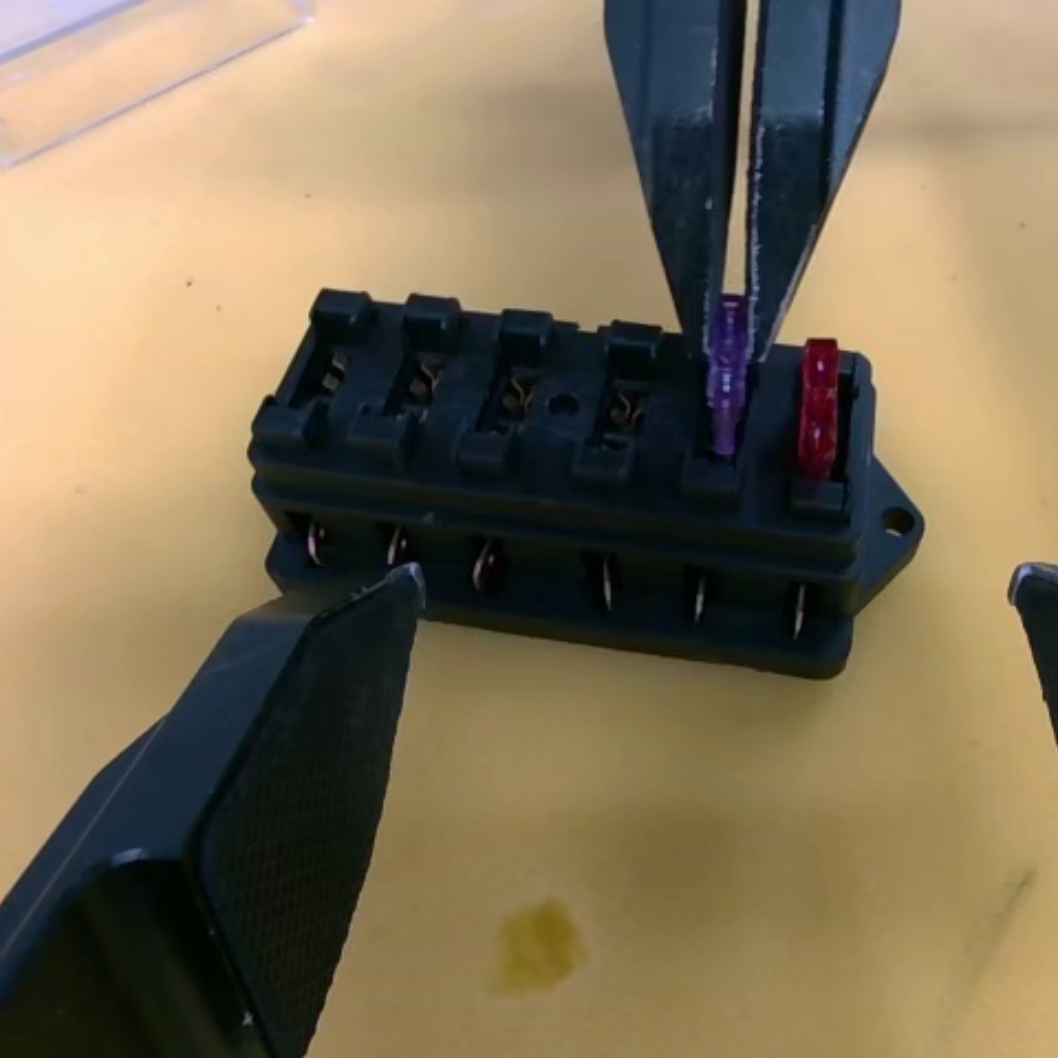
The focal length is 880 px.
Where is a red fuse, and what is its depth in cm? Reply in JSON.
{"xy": [823, 402], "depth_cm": 11.7}
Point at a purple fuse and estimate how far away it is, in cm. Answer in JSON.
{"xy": [726, 364], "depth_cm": 11.3}
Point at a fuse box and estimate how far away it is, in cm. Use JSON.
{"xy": [574, 499], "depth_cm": 12.1}
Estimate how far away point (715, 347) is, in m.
0.11
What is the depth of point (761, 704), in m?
0.13
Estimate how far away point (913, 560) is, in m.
0.14
